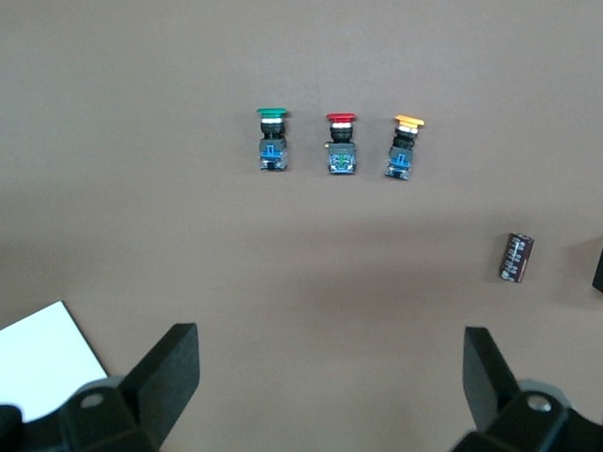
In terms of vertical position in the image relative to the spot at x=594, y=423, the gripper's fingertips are further up.
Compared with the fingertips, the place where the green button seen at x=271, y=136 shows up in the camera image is higher.
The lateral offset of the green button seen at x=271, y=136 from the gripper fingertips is 4.2 inches to the left.
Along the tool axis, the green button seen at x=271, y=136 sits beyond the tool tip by 16.9 inches.
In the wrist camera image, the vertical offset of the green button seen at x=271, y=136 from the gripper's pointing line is 2.3 inches up.
